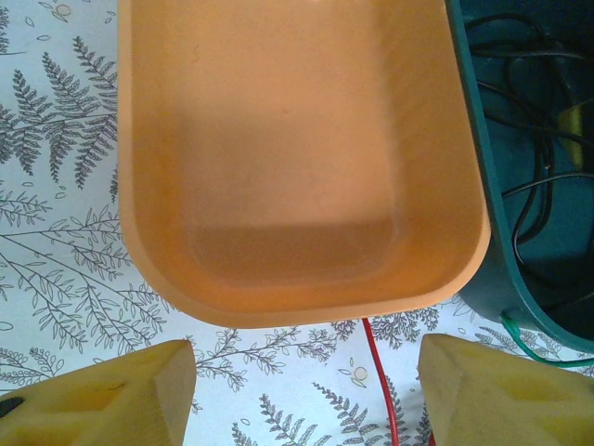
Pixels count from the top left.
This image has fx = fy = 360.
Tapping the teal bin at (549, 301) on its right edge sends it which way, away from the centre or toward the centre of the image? toward the centre
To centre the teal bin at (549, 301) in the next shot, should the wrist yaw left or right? right
